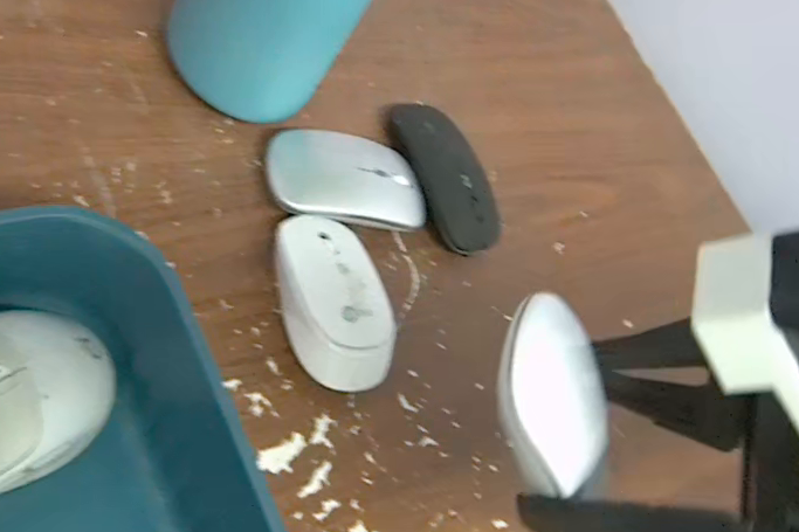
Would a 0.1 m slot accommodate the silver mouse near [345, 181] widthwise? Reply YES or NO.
YES
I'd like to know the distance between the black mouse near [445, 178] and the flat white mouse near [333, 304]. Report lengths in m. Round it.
0.14 m
